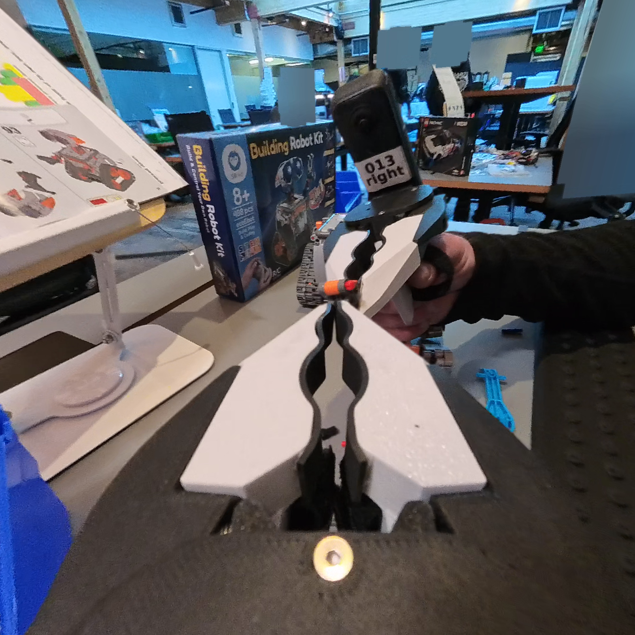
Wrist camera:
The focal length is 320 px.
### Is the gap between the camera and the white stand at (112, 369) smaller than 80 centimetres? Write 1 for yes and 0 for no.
1

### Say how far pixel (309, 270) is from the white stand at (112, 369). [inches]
10.8 inches.

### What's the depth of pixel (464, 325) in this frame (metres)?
0.417 metres.

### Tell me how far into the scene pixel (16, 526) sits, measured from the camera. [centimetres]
15.2 centimetres.

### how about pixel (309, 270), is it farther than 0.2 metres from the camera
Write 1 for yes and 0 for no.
1

